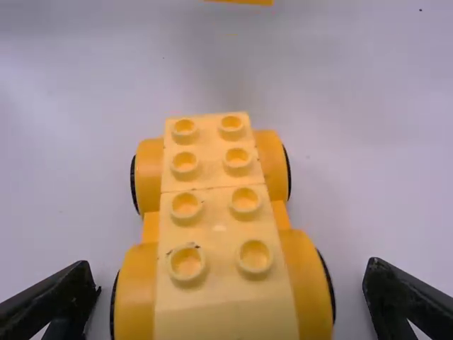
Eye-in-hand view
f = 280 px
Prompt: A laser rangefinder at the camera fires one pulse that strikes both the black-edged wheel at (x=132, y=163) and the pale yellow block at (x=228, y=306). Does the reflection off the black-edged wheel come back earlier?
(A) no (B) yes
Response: A

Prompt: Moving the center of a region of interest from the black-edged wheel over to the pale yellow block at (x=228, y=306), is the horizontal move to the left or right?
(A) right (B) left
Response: A

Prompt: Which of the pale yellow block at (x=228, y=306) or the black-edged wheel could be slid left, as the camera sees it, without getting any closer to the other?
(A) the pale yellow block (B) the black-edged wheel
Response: B

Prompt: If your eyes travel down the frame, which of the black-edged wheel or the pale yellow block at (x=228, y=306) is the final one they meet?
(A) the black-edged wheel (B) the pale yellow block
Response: B

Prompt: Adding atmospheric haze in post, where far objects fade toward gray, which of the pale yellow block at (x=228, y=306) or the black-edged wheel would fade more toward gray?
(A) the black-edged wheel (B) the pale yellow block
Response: A

